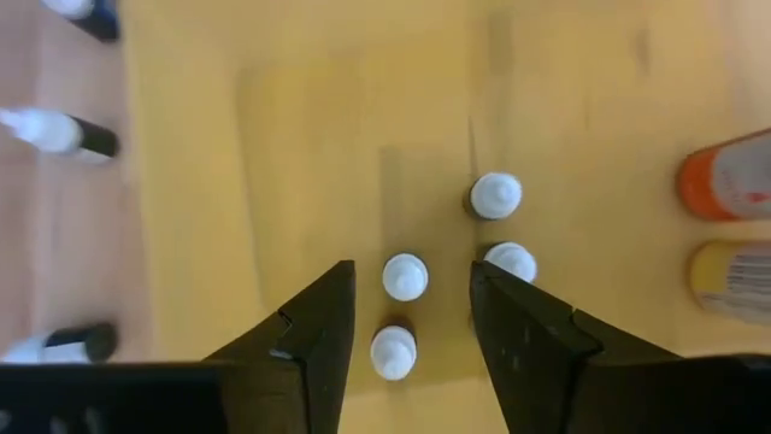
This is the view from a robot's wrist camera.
From the wrist camera's view, which side of the small dark bottle at 100,22 faces away from the gripper: right or left?
Answer: left
If I drag the round cap at 405,271 straight toward the small dark bottle at 100,22, which way does it move in the image, left or right?
Answer: left
